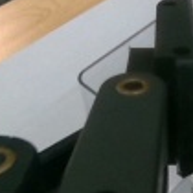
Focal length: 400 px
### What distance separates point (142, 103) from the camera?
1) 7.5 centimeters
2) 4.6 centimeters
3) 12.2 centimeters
1)

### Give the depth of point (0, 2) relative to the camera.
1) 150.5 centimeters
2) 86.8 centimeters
1)

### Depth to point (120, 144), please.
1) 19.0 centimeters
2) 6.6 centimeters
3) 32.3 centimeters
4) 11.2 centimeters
2)

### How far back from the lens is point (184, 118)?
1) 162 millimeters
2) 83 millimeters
2)

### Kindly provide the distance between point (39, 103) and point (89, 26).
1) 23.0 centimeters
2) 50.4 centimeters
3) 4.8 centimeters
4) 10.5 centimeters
4)

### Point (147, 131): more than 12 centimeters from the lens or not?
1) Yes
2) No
2)

